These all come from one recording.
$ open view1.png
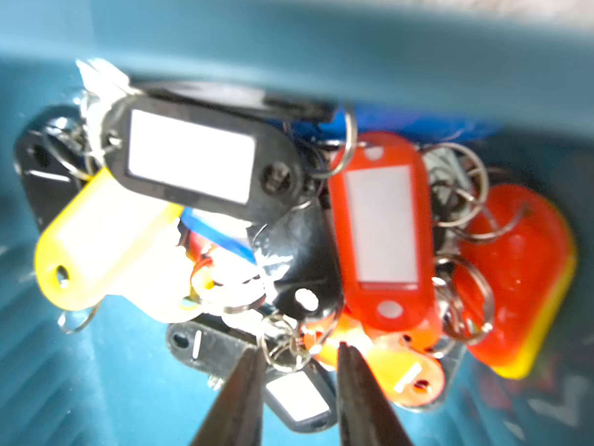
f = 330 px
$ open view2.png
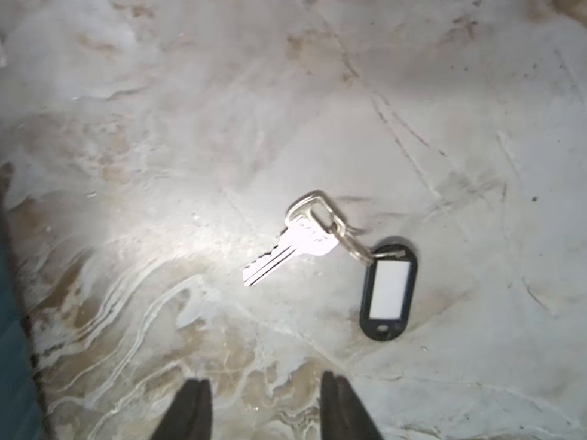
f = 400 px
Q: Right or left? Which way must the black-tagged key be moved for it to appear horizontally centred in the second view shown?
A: left
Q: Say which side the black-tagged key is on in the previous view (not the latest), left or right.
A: left
